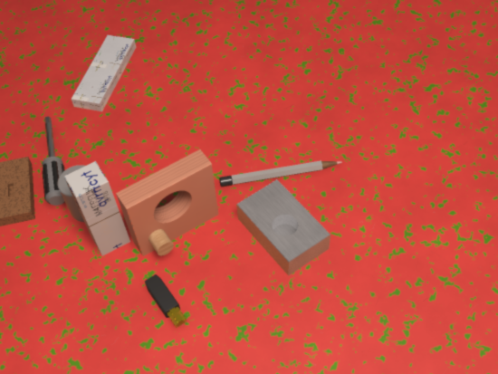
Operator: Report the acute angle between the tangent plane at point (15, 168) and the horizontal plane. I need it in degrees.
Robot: 0
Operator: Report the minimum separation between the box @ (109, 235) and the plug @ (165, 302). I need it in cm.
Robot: 5.4
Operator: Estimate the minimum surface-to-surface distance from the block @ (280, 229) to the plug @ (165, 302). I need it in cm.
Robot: 10.0
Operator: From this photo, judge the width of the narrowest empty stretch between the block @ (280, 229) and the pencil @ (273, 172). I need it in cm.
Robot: 1.8
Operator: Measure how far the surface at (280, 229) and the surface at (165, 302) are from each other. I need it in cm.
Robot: 13.2
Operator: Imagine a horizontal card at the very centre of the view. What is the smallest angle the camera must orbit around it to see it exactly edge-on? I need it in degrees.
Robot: 53
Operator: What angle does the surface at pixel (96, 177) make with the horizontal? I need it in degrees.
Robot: 0
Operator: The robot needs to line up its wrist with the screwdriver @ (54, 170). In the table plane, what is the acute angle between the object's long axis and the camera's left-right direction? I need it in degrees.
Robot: 76
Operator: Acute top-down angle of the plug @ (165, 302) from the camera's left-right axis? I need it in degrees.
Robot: 56
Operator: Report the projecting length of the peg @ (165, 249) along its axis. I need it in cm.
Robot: 1.8
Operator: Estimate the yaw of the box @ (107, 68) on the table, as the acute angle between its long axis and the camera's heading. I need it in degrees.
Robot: 19
